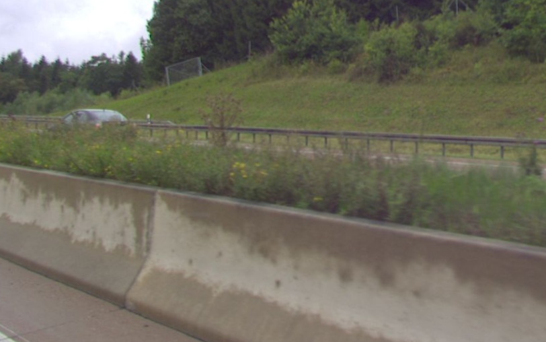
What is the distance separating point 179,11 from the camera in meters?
67.9

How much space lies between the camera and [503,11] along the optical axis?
39.9 metres

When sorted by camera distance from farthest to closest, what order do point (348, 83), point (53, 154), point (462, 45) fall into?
1. point (348, 83)
2. point (462, 45)
3. point (53, 154)

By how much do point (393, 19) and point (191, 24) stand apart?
71.9 feet

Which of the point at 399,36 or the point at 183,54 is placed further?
the point at 183,54

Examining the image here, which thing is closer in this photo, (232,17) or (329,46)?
(329,46)

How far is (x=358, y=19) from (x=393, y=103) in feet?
62.8

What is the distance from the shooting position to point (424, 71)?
40.5 m

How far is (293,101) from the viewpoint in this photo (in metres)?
44.7

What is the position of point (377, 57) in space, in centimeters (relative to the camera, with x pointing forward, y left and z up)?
(4144, -655, 687)

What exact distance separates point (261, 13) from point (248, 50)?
3.53 metres

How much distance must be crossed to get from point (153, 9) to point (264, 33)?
14747 millimetres

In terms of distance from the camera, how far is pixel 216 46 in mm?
75981

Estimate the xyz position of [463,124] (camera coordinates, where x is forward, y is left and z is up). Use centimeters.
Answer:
(3186, -928, 214)

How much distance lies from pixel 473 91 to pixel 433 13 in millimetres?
19309

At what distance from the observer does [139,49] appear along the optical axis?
82.6 metres

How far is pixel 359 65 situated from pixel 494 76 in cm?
1030

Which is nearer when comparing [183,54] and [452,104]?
[452,104]

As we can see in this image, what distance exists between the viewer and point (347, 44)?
47.4 metres

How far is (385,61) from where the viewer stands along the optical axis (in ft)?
135

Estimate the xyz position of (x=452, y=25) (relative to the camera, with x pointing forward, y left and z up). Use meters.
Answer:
(42.63, -11.78, 9.32)

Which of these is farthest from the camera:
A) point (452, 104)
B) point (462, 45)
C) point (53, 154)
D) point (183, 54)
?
point (183, 54)

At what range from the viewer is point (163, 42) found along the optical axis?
70388mm
